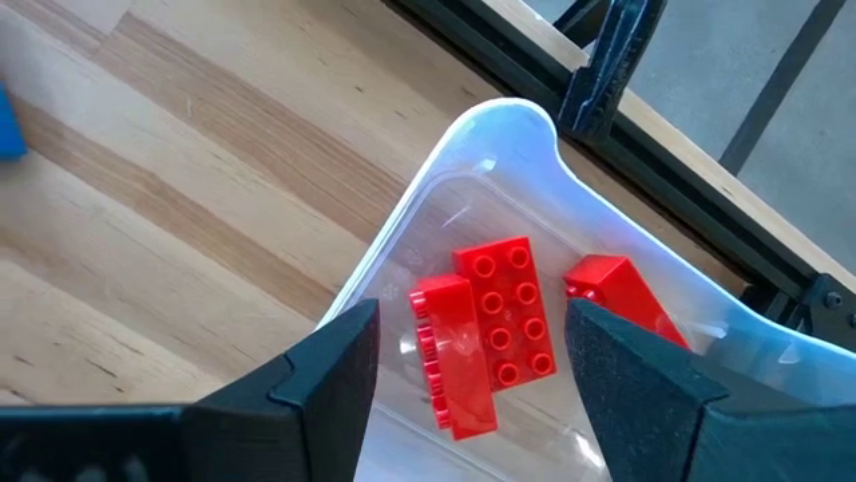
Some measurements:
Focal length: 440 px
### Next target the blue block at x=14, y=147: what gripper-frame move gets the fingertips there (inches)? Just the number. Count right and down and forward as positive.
[-7.0, -1.2, 3.0]

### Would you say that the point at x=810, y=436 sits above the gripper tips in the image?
no

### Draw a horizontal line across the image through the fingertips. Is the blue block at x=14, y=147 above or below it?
above

